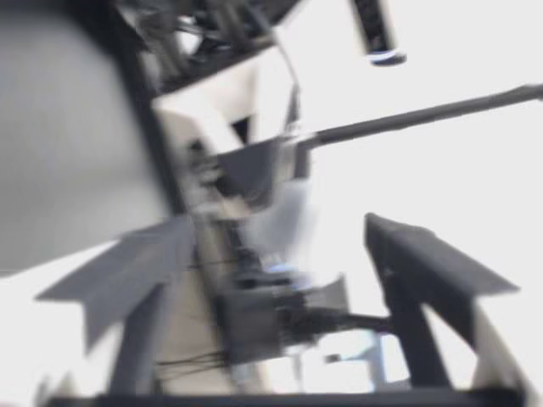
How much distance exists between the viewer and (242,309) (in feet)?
2.424

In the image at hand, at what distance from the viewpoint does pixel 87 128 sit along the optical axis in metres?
0.441

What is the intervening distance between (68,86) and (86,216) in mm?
104

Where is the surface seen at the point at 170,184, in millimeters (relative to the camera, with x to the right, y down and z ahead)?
(-128, -18, 592)

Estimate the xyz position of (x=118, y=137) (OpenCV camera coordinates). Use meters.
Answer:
(-0.157, -0.058, 0.500)

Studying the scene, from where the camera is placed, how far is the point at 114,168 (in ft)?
1.562

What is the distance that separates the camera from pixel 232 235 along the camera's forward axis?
0.803 m

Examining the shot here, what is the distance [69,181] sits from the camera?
396 mm

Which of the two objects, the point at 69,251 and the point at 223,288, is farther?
the point at 223,288

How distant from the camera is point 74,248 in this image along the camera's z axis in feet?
1.266

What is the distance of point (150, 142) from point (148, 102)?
4.7 cm

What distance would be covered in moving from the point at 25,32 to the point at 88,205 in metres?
0.132

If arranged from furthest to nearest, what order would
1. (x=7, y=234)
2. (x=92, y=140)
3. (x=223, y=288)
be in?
(x=223, y=288) → (x=92, y=140) → (x=7, y=234)

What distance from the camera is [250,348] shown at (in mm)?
761

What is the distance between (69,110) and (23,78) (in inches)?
2.25

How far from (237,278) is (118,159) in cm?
33.2

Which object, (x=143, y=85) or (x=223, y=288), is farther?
(x=223, y=288)

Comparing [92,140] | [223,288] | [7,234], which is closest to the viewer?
[7,234]

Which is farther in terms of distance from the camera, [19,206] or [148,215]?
[148,215]

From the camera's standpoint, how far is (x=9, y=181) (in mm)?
325

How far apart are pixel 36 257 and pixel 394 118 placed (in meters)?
0.508

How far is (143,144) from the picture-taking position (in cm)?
55.6

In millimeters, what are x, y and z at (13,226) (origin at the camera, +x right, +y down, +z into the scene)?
(-163, 16, 321)
